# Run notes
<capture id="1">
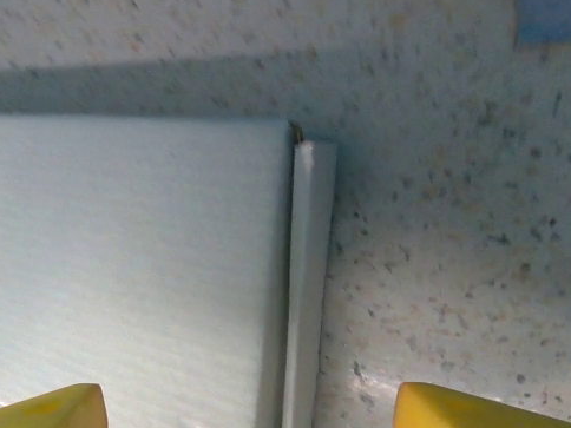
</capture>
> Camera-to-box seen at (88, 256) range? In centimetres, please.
The depth is 15.5 cm.
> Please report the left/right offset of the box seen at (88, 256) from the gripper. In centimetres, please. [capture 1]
5.4 cm to the left, roughly.
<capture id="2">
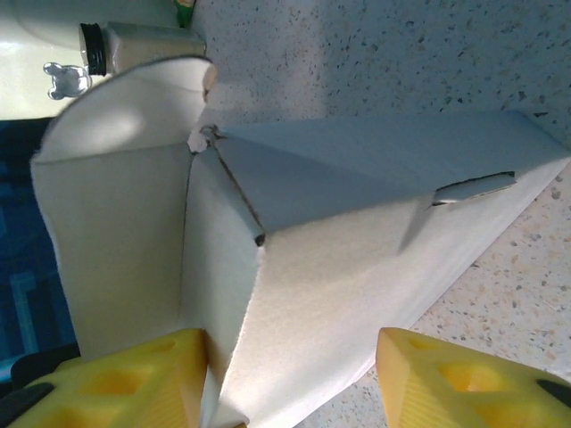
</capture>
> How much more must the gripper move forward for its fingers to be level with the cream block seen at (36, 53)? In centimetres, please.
Around 27.7 cm forward.
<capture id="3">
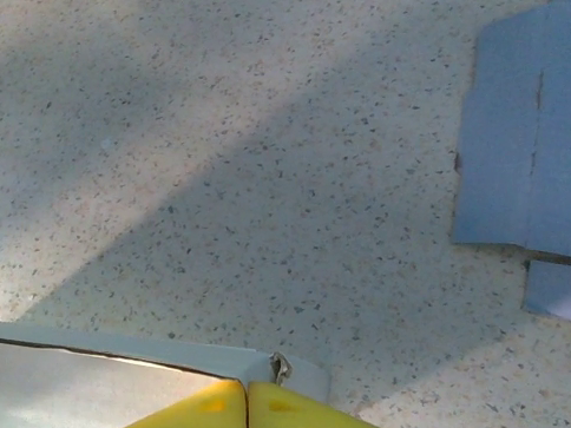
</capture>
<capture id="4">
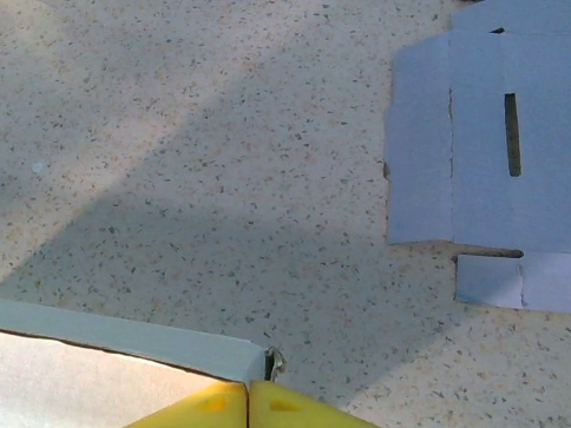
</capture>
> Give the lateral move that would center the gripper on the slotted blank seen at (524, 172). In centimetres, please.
Close to 14.2 cm to the right.
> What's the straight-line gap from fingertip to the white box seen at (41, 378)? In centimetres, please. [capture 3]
5.8 cm from the fingertips.
